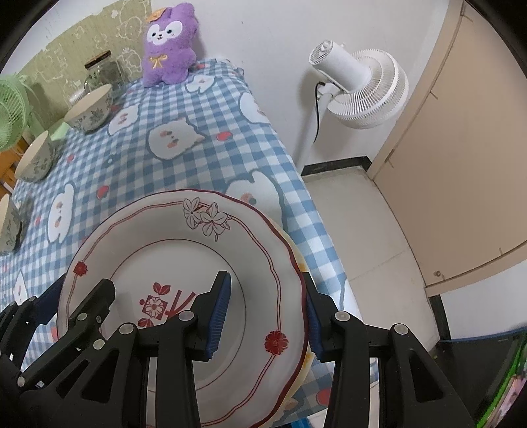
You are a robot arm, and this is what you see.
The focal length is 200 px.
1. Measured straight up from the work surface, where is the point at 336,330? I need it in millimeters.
108 millimeters
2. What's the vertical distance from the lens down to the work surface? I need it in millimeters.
189 millimeters
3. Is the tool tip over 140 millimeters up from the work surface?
no
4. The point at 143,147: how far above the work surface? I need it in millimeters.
0 millimeters
